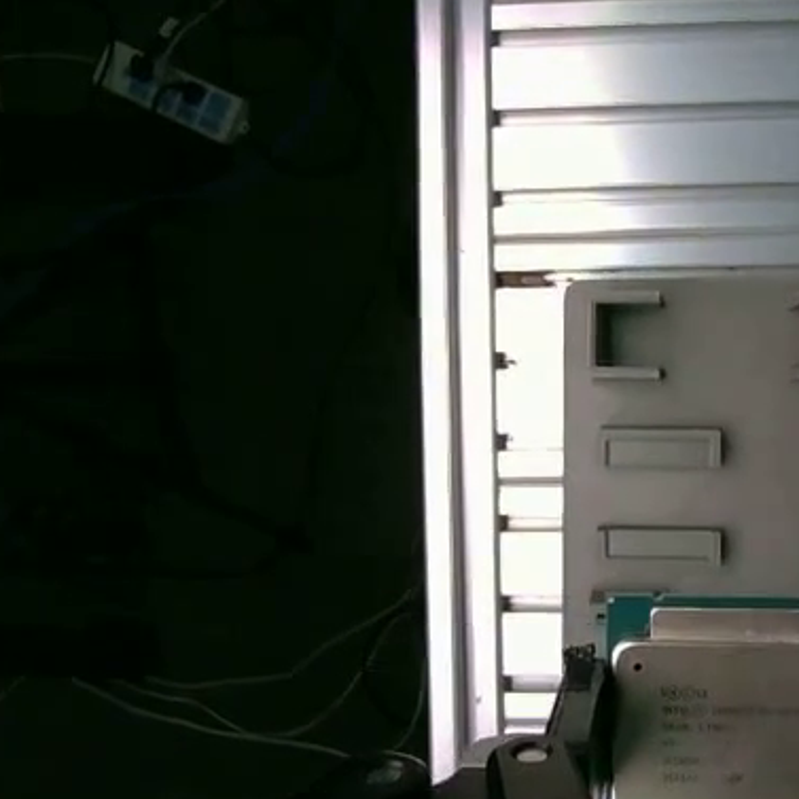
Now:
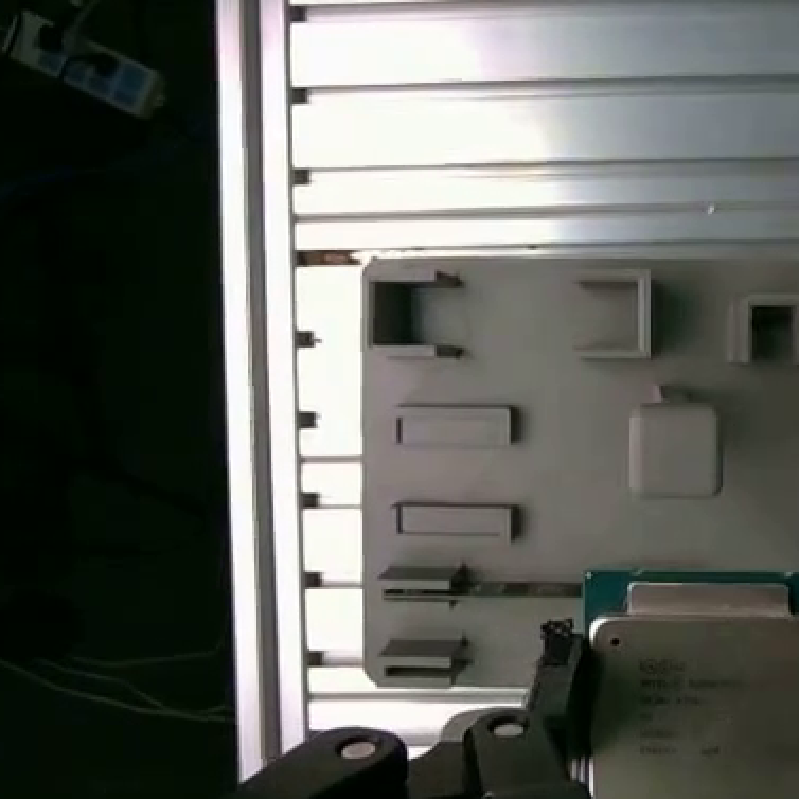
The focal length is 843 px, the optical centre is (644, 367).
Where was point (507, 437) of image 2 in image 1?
[717, 459]
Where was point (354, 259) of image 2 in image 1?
[550, 281]
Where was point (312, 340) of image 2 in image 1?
[506, 361]
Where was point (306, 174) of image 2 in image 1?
[501, 196]
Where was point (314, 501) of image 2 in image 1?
[506, 523]
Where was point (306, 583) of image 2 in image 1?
[501, 607]
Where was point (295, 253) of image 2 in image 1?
[494, 274]
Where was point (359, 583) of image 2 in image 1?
[557, 607]
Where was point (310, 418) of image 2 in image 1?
[503, 440]
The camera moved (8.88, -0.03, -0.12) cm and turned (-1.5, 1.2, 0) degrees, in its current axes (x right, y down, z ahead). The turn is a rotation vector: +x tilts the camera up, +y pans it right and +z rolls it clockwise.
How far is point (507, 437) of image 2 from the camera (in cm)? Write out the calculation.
In image 1: (717, 459)
Lens distortion: small
Without the rotation = (717, 459) rotated by (1.5, -1.2, 0) degrees = (699, 437)
Parallax in x = 699 - 507 = 192 px
Pixels from centre = 699 - 644 = 55 px
Depth = (focal length * move right - pixels from centre * move ahead) / parallax = (843 * 8.88 - 55 * (-0.12)) / 192 = (7485.84 - (-6.6)) / 192 = 7492.44 / 192 = 39.0 cm
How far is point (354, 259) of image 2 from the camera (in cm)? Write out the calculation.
In image 1: (550, 281)
Lens distortion: small
Without the rotation = (550, 281) rotated by (1.5, -1.2, 0) degrees = (532, 258)
Parallax in x = 532 - 354 = 178 px
Pixels from centre = 532 - 644 = -112 px
Depth = (focal length * move right - pixels from centre * move ahead) / parallax = (843 * 8.88 - (-112) * (-0.12)) / 178 = (7485.84 - 13.44) / 178 = 7472.4 / 178 = 42.0 cm
